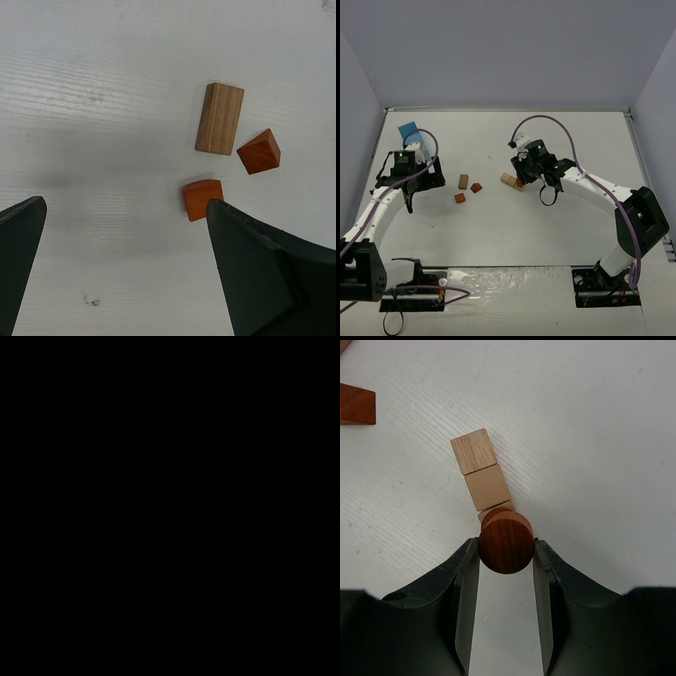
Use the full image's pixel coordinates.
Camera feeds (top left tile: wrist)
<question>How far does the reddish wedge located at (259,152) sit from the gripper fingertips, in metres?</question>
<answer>0.16 metres in a straight line.</answer>
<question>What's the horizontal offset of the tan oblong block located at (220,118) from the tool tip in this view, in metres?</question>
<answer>Probably 0.08 metres right.</answer>
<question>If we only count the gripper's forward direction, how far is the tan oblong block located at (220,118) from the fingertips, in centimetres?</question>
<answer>About 10 centimetres along the axis.</answer>
